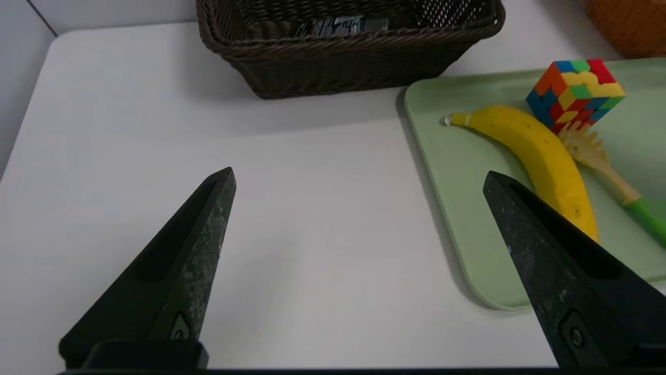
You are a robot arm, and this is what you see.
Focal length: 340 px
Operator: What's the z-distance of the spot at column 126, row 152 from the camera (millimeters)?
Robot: 351 mm
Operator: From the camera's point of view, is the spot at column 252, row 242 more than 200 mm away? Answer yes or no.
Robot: yes
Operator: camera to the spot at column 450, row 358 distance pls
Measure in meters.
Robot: 0.264 m
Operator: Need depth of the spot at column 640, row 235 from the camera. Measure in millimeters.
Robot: 320 mm
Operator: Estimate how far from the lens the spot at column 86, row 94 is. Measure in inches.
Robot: 15.3 in
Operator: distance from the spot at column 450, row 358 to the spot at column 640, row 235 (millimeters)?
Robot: 229 mm
